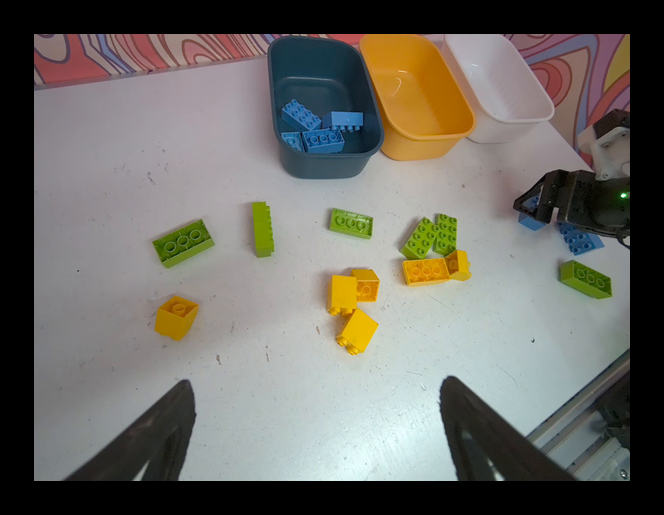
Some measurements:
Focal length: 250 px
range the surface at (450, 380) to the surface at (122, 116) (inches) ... 21
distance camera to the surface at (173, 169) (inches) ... 14
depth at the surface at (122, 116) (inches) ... 15
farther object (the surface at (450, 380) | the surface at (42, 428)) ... surface at (42, 428)
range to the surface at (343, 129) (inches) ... 16
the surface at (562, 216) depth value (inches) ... 14
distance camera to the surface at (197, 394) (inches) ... 11
